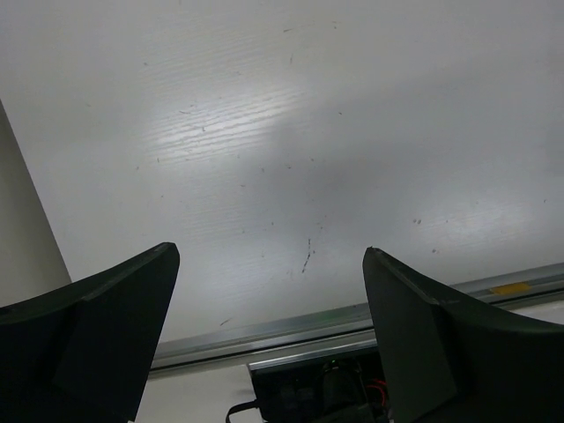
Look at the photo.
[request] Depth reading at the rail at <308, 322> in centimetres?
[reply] 40.1 centimetres
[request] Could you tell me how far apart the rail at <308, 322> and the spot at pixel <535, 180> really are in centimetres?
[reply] 28.9 centimetres
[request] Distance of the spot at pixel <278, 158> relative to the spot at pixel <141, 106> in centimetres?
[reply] 14.5 centimetres
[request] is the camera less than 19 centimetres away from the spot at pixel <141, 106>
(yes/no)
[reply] no
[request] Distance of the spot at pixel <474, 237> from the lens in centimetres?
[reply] 37.7 centimetres
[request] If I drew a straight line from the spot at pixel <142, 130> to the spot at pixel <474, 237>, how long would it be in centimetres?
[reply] 36.9 centimetres
